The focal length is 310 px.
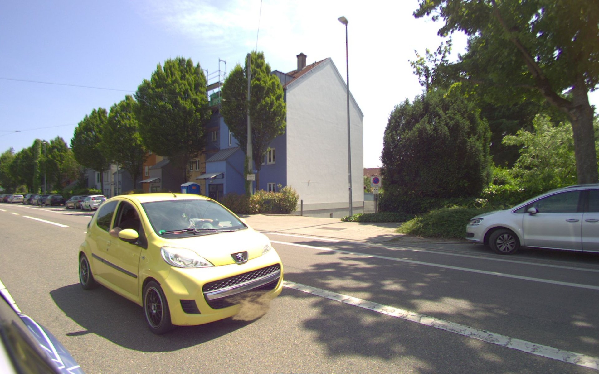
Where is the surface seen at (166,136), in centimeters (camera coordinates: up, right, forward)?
(408, -1100, 2671)

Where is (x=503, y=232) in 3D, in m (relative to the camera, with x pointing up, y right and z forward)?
(-1.11, 5.10, 7.63)

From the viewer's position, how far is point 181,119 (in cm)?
2612

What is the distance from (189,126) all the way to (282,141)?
8.50 metres

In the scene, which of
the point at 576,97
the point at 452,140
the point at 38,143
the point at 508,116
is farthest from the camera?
the point at 38,143

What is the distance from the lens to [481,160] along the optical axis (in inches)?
565

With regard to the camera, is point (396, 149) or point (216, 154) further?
point (216, 154)

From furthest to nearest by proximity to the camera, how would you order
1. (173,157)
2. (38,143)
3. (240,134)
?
(38,143)
(173,157)
(240,134)

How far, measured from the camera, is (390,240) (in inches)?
396

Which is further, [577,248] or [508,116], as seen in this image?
[508,116]

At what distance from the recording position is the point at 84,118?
138ft

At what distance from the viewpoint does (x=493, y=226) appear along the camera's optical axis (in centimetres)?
786

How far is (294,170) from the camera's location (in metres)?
24.3

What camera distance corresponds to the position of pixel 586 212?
6.76m

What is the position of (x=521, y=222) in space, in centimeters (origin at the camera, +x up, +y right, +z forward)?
(-87, 543, 746)

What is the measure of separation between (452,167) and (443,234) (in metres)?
4.94

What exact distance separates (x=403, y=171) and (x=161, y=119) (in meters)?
19.8

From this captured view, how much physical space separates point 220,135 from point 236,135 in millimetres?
6418

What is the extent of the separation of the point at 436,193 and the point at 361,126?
18.5 m

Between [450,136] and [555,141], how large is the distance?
4686 millimetres

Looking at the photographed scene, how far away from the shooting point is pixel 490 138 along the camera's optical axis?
50.0ft

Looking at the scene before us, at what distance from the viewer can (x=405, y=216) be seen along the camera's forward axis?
591 inches

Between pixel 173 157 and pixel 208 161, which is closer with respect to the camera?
pixel 208 161
